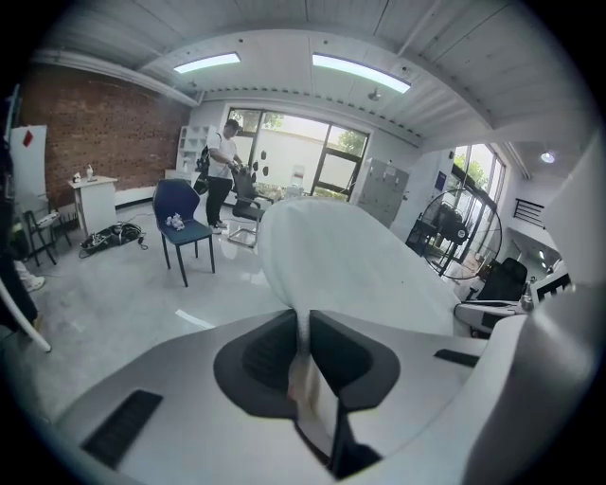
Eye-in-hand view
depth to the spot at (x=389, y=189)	3.23m
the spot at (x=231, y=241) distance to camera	2.41m
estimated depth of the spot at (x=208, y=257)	1.83m
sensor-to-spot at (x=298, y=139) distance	3.80m
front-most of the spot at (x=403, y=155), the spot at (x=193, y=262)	the spot at (x=193, y=262)
